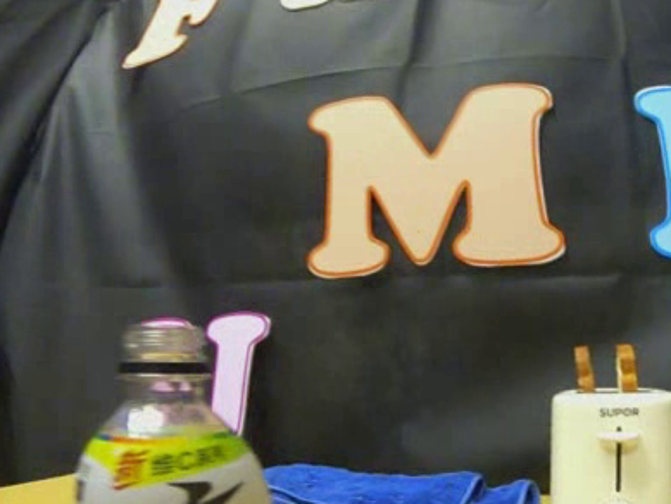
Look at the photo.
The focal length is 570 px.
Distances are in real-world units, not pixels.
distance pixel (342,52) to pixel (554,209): 503 millimeters
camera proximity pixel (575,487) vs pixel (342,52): Pixel (575,487)
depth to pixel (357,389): 780 millimeters
